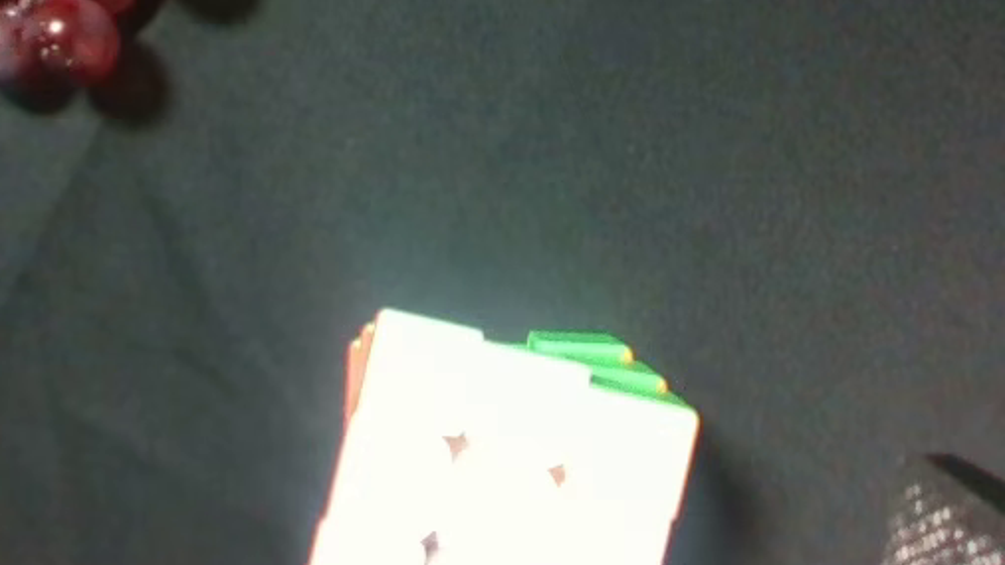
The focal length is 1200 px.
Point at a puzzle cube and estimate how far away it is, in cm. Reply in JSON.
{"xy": [492, 540], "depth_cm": 19.7}
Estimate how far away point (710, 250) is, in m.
0.251
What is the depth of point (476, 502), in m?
0.197
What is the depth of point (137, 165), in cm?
25.7
